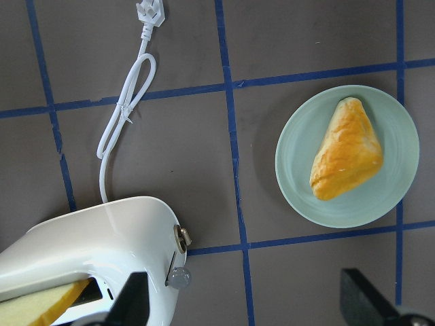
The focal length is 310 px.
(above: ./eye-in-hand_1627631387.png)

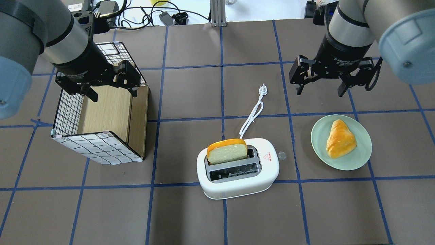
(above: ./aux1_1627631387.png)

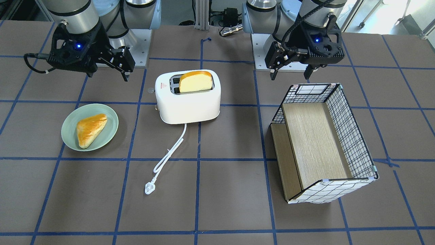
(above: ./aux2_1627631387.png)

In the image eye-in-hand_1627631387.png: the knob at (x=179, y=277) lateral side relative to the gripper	left
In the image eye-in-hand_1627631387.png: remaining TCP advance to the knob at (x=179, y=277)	16.3cm
